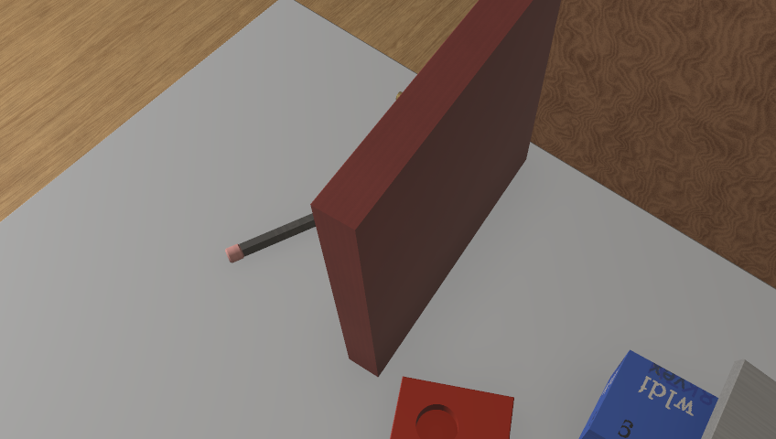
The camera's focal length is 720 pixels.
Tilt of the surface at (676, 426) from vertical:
90 degrees
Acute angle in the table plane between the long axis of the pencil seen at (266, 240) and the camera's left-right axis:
26 degrees
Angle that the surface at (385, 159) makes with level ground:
0 degrees
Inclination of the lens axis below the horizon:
59 degrees
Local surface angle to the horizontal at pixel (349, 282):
90 degrees
